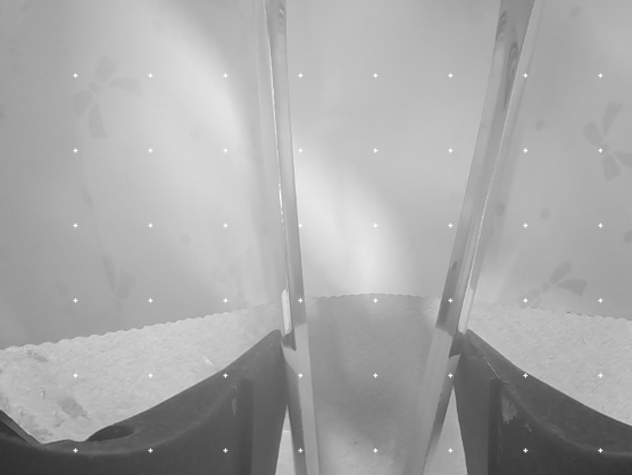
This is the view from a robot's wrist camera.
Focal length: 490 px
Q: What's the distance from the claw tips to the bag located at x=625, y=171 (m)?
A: Approximately 0.083 m.
